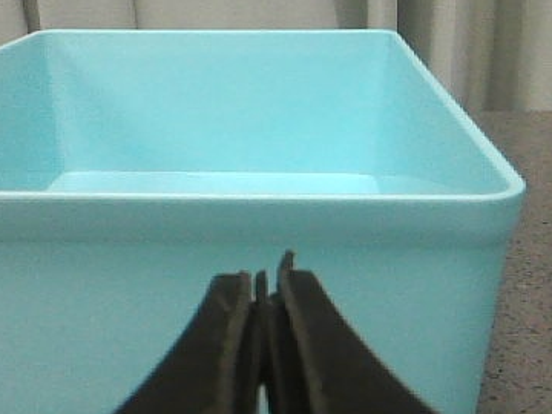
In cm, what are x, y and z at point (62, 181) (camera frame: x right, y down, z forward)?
(-14.6, -1.7, 51.1)

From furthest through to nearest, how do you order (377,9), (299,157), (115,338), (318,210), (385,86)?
(377,9) > (299,157) > (385,86) > (115,338) > (318,210)

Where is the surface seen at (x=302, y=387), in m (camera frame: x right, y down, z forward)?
(0.003, 0.020, 0.085)

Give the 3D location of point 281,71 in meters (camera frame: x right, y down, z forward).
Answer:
(0.004, -0.091, 0.497)

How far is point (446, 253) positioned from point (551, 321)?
160 mm

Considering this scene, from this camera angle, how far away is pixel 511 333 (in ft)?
1.09

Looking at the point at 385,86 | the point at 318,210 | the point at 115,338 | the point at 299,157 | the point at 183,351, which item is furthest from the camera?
the point at 299,157

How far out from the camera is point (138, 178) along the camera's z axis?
0.52 m

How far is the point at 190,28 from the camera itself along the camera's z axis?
2.227 feet

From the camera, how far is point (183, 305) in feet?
0.71

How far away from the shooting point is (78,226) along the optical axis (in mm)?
205

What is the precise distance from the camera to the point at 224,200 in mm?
200

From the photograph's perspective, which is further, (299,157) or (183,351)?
(299,157)

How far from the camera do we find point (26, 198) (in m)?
0.20

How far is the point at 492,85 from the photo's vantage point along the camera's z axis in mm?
744

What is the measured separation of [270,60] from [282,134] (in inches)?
2.04

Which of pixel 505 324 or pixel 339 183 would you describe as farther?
pixel 339 183

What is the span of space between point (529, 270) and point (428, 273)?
0.659ft

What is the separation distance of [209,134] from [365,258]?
322mm

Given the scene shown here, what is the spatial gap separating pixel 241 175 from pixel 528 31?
0.35 metres

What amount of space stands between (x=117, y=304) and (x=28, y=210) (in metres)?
0.04

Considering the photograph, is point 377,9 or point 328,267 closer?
point 328,267

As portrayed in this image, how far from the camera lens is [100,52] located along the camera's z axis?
0.49m
